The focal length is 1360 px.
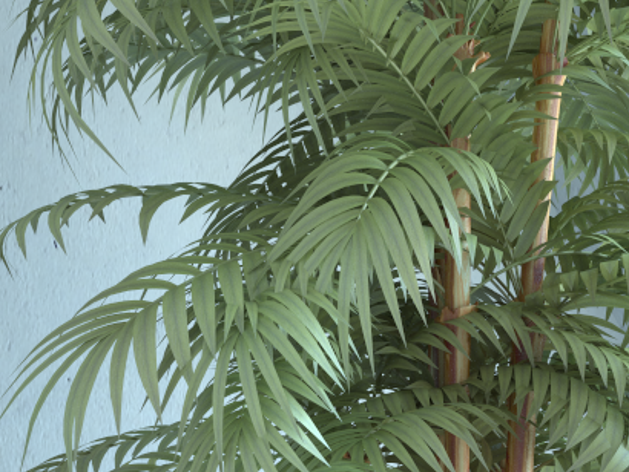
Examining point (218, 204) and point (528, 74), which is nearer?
point (218, 204)

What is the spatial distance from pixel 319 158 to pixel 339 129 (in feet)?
0.25

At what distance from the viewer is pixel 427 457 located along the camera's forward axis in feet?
3.60

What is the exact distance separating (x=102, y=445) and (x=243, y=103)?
1.22m

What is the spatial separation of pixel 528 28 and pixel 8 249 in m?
1.07

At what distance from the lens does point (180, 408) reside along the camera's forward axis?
2.34m

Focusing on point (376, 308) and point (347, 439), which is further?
point (376, 308)

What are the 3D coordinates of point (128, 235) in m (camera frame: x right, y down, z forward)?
(-0.32, 0.00, 2.32)

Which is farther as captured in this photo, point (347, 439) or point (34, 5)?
point (34, 5)

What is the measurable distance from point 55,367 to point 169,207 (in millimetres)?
341

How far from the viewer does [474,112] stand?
1.27 metres

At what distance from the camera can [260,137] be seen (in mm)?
2461

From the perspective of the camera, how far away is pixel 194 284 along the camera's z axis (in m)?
1.06

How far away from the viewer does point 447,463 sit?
1.11 meters

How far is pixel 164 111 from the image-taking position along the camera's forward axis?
2.37 metres

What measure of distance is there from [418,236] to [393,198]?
0.12ft

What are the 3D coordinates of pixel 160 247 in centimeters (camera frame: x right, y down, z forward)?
(-27, 2, 235)

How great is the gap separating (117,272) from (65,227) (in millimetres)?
116

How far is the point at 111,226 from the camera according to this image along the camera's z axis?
2.31m

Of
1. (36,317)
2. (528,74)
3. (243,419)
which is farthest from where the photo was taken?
(36,317)

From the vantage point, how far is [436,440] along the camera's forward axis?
3.69ft

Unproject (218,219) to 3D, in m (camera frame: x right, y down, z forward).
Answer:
(-0.11, -0.02, 1.53)

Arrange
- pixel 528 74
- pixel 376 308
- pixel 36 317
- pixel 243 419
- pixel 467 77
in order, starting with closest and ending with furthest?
pixel 243 419 → pixel 467 77 → pixel 376 308 → pixel 528 74 → pixel 36 317
